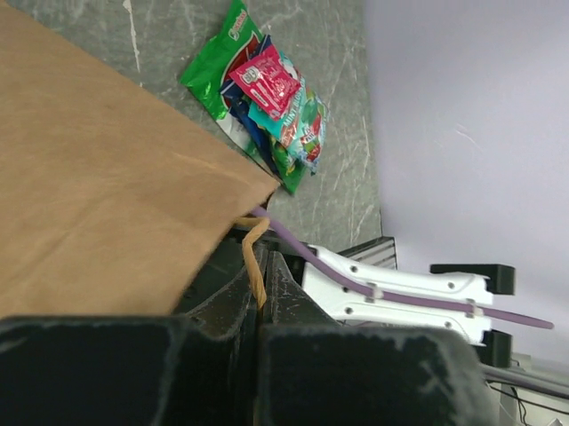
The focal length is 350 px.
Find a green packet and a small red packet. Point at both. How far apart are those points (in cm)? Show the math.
Green packet: at (226, 52), depth: about 51.6 cm
Small red packet: at (261, 77), depth: about 49.1 cm
Offset across the image: about 7.3 cm
Depth offset = 51.6 - 49.1 = 2.5 cm
Total distance = sqrt(offset across the image^2 + depth offset^2) = sqrt(7.3^2 + 2.5^2) = 7.7 cm
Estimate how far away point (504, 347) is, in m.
0.301
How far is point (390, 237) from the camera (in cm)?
94.9
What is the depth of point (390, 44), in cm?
87.2
